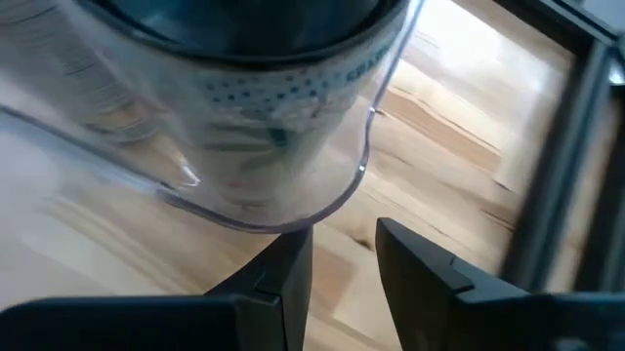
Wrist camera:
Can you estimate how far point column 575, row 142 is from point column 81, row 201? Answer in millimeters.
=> 331mm
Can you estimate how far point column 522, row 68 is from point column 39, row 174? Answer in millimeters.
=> 341mm
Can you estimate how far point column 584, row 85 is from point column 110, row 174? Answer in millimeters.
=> 341mm
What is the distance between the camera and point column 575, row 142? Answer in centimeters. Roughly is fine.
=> 23cm
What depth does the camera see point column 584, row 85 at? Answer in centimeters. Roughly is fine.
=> 25cm
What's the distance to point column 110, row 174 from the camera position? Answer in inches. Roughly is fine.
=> 7in
